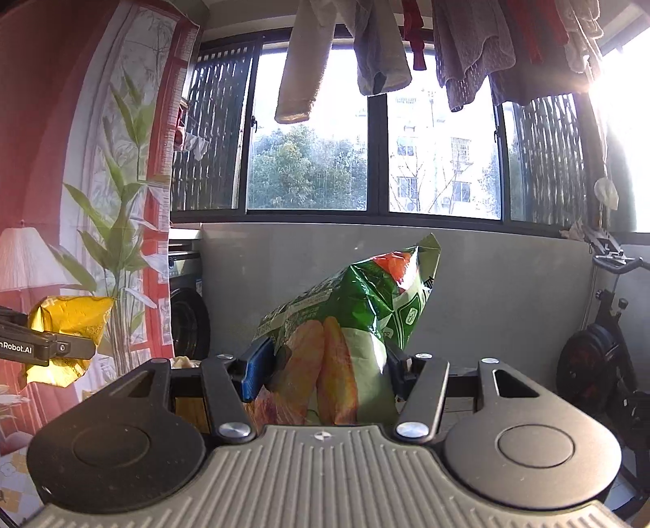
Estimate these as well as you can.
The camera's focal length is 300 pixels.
point (268, 258) distance from viewpoint (meters): 1.47
point (391, 474) depth (from camera) (meters): 0.04
nearest pick (point (302, 79), point (323, 162)): point (302, 79)
lens-to-point (92, 321) distance (meters): 0.19
point (475, 322) depth (from camera) (meters): 1.37
